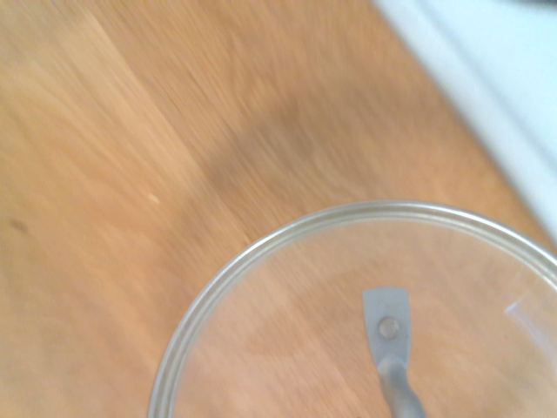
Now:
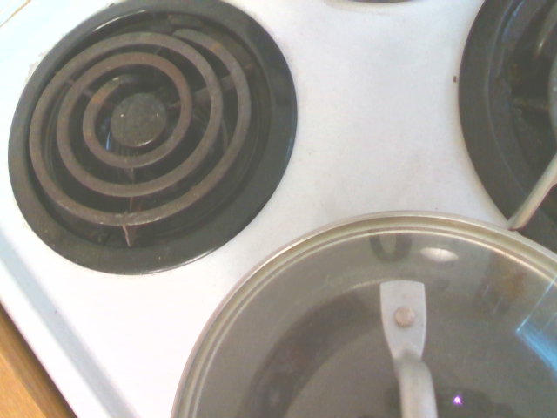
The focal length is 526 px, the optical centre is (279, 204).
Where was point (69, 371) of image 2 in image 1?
[497, 118]
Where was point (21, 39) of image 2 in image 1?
out of view
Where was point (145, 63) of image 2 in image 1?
out of view
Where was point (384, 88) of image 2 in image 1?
out of view
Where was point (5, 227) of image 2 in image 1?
out of view
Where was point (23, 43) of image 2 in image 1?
out of view
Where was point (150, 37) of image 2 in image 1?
out of view
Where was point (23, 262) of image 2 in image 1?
out of view
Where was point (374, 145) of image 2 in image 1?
out of view
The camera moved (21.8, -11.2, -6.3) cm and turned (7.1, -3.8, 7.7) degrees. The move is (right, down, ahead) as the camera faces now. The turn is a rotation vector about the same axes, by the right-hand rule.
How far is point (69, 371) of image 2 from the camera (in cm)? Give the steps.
Same point in image 1: (497, 118)
Lens distortion: small
Without the rotation = (497, 118) rotated by (-7.1, 3.8, -7.7) degrees = (526, 151)
Disparity in x = 526 - 69 = 457 px
Pixels from centre = 526 - 279 = 247 px
Depth = (focal length * move right - pixels from centre * move ahead) / disparity = (526 * 21.8 - 247 * (-6.3)) / 457 = (11466.8 - (-1556.1)) / 457 = 13022.9 / 457 = 28.5 cm
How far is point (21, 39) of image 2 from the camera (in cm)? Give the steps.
Same point in image 1: out of view, so can't triangulate
Depth ~ 36.2 cm
